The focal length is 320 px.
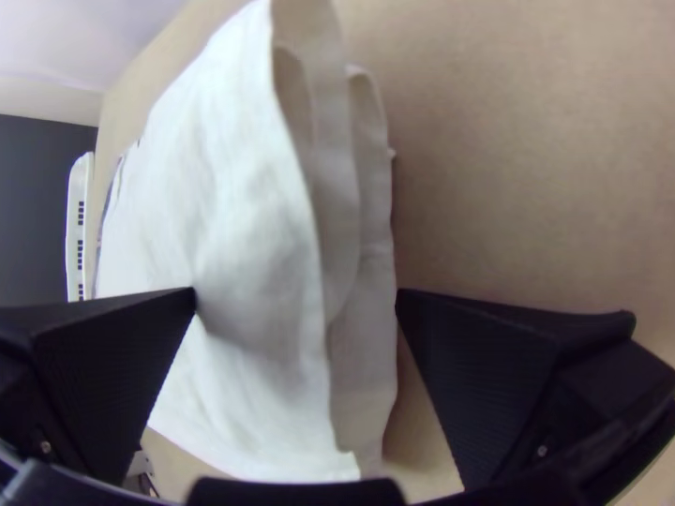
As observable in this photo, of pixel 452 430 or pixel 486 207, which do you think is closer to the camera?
pixel 452 430

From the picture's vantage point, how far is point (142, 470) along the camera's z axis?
0.383 m

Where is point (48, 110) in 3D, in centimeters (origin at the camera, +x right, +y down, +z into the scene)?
(-112.5, -53.1, 78.1)

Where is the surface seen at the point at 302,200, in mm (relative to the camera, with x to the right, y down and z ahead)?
(-8, -11, 69)

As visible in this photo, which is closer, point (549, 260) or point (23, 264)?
point (549, 260)

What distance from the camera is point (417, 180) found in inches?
5.14

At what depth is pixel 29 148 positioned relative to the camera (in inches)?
33.65

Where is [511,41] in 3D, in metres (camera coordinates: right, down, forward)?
(0.076, -0.083, 0.097)

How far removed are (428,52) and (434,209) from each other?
0.071 metres

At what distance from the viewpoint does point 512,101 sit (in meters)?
0.103

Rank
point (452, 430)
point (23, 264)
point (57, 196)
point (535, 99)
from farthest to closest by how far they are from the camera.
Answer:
point (57, 196), point (23, 264), point (535, 99), point (452, 430)

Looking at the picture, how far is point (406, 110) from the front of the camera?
13.0cm

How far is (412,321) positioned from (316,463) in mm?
61

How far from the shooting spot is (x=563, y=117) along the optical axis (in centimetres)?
9.1

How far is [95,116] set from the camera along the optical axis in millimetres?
952

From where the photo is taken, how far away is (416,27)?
12.1 cm

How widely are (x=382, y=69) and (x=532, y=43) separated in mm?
74

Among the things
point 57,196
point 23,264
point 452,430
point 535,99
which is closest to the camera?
point 452,430

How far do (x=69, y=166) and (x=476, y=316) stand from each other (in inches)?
62.82

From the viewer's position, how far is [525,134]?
0.333 feet

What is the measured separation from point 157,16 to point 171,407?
638 millimetres

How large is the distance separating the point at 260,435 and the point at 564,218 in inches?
5.22
